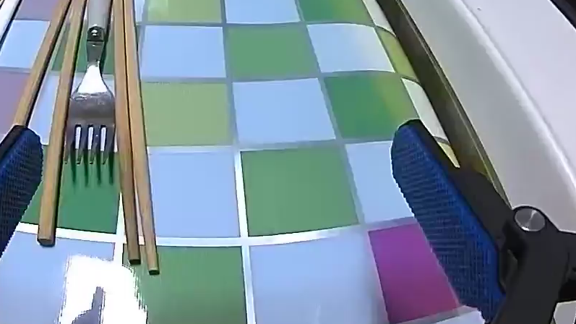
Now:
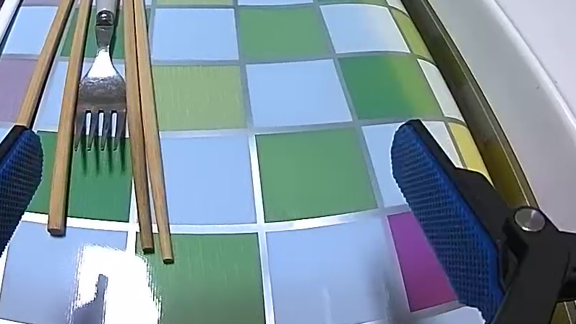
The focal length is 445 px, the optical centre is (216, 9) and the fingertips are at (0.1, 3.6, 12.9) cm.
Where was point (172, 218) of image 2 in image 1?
[158, 230]
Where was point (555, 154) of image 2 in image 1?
[534, 174]
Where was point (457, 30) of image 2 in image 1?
[441, 50]
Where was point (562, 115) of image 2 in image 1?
[542, 136]
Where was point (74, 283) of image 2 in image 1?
[63, 292]
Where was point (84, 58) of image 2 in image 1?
[75, 73]
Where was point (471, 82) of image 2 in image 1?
[454, 102]
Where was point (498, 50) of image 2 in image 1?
[480, 71]
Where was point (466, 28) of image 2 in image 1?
[450, 49]
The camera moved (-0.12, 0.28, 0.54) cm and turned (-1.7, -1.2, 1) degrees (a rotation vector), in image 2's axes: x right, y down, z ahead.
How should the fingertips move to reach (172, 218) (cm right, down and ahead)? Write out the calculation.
Same point in image 1: (158, 230)
Lens distortion: too large to triangulate
Depth ≈ 16.3 cm
Right of the camera ≈ -1.7 cm
Down from the camera ≈ 8.3 cm
Offset = (right, down, depth) - fingertips = (-1.7, 8.3, 16.3) - (0.1, 3.6, 12.9) = (-1.8, 4.7, 3.4) cm
Between the fingers? no
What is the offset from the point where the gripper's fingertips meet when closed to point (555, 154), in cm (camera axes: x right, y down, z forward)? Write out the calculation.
Same point in image 1: (534, 174)
Lens distortion: too large to triangulate
Depth ≈ 13.9 cm
Right of the camera ≈ 14.2 cm
Down from the camera ≈ 6.1 cm
Offset = (right, down, depth) - fingertips = (14.2, 6.1, 13.9) - (0.1, 3.6, 12.9) = (14.1, 2.5, 1.0) cm
Between the fingers? no
